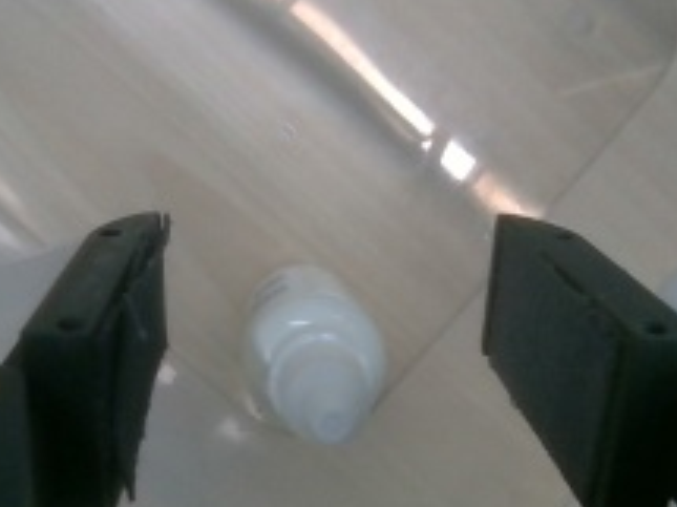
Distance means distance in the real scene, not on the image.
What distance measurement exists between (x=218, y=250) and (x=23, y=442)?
138 mm

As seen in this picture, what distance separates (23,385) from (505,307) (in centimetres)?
7.0

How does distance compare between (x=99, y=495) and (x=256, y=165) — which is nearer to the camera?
(x=99, y=495)

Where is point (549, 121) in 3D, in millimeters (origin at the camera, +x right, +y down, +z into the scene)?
(60, -39, 204)

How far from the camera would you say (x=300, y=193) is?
19.7 cm

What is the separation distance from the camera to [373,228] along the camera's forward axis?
201 mm

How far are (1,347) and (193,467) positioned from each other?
66 millimetres

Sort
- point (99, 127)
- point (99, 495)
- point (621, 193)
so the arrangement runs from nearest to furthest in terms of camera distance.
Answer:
point (99, 495) → point (99, 127) → point (621, 193)

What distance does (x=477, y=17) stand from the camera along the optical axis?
0.20 meters

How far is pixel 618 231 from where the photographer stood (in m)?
0.21

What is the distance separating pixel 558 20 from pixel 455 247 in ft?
0.23

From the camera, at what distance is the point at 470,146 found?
20.2 centimetres

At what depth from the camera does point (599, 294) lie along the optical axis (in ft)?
0.27

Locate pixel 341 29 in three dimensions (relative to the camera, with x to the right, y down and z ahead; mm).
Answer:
(1, -64, 193)

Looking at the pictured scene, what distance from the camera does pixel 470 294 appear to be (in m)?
0.21

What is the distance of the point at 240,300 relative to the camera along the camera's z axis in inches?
7.78

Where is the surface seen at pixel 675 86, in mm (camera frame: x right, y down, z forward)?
(97, -49, 208)

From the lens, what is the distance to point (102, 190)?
0.19m

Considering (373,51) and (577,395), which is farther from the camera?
(373,51)

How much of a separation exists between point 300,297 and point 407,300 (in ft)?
0.12

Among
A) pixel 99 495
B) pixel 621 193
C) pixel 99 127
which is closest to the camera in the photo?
pixel 99 495

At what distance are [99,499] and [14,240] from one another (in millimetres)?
135
